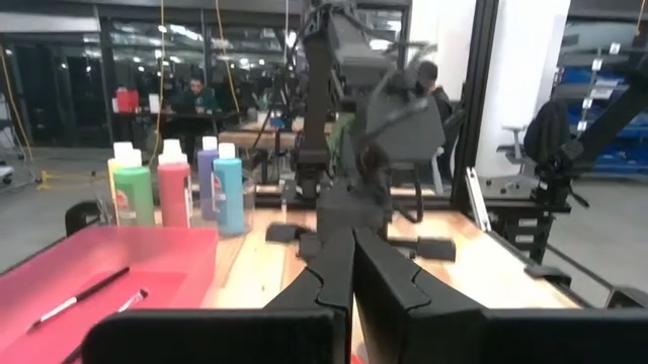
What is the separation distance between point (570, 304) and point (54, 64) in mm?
5419

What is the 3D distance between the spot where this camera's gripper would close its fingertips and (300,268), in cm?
42.2

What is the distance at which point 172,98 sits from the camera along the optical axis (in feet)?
13.190

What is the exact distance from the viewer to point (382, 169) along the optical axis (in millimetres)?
274

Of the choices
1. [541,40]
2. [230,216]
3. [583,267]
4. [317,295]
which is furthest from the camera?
[541,40]

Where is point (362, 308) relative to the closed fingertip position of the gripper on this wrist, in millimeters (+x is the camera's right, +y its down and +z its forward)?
(0, 15, -20)

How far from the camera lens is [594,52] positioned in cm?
364.7

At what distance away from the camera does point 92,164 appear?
4.092 meters

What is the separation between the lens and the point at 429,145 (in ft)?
0.851

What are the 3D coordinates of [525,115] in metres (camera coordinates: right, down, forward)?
(2.136, -0.750, 3.483)

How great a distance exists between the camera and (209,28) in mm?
4082

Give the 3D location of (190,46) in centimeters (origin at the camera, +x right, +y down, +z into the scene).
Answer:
(-169.7, -175.8, 409.5)

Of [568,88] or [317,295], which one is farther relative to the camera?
[568,88]

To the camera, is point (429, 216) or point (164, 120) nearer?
point (429, 216)

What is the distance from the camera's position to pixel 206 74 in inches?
164.18

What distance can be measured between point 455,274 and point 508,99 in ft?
11.811

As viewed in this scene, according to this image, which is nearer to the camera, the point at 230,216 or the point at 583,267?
the point at 230,216

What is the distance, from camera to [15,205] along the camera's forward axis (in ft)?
10.062

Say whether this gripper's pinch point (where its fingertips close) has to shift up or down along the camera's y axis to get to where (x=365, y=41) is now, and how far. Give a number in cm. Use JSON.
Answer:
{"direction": "up", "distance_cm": 19.4}

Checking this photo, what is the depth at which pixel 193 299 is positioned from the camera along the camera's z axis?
0.383m

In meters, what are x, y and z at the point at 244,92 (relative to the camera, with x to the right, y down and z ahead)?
(-1.058, -1.211, 4.251)

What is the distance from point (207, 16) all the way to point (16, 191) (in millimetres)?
2890

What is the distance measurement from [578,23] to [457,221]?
4497 mm

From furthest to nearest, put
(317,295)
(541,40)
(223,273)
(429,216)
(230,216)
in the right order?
(541,40) > (429,216) > (230,216) > (223,273) > (317,295)

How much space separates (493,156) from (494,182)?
0.292 m

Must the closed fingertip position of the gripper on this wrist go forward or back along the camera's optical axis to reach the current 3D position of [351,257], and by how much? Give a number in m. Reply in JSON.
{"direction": "back", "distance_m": 0.028}

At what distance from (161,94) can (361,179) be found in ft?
14.243
